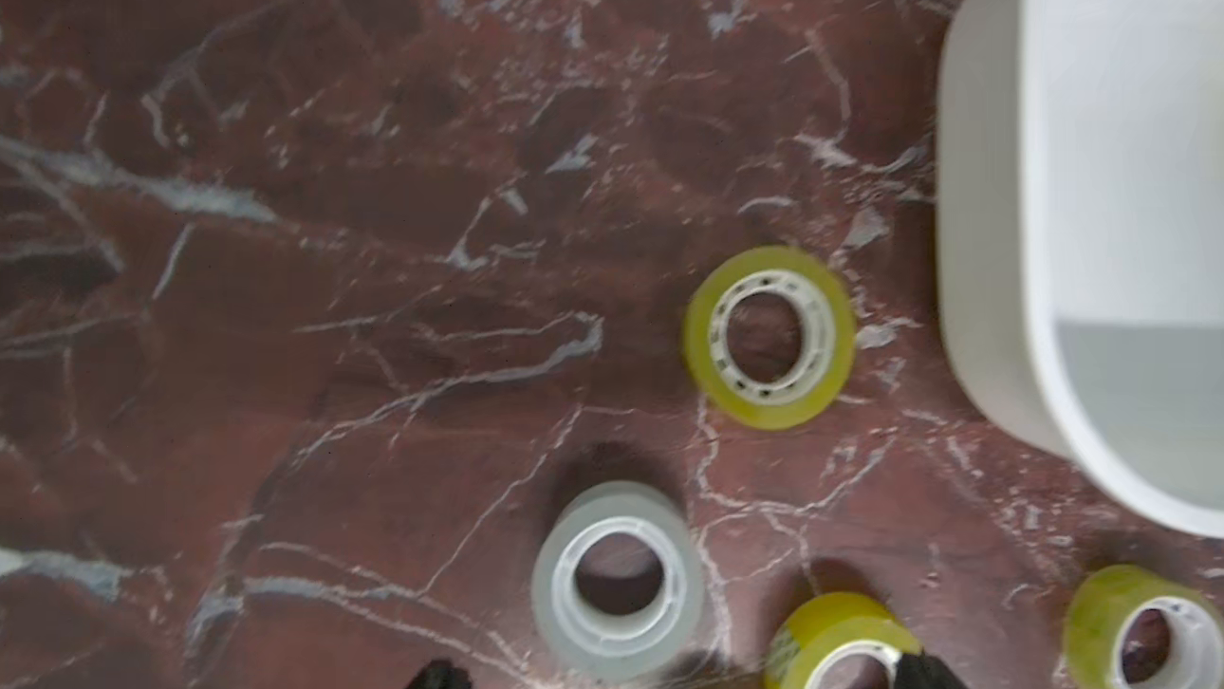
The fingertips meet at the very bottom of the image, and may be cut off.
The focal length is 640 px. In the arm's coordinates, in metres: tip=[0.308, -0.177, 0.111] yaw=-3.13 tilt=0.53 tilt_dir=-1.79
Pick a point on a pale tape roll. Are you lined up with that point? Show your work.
Pale tape roll: at (616, 647)
Going straight down, the gripper lands at: (642, 535)
Gap right in the image: about -0.007 m
Gap up in the image: about -0.028 m
Image right, in the arm's axes = (cos(yaw), sin(yaw)) = (cos(-3.13), sin(-3.13)) = (-1.000, -0.012)
Image up, in the arm's axes = (-sin(yaw), cos(yaw)) = (0.012, -1.000)
Move = gap right * image right + gap up * image up = -0.007 * (-1.000, -0.012) + (-0.028) * (0.012, -1.000) = (0.007, 0.028) m
Target = tip + move = (0.308, -0.177) + (0.007, 0.028) = (0.315, -0.149) m
Distance to move = sqrt(0.007^2 + 0.028^2) = 0.029 m
Lined up (within 0.02 m)? 0.029 >= 0.02, so no
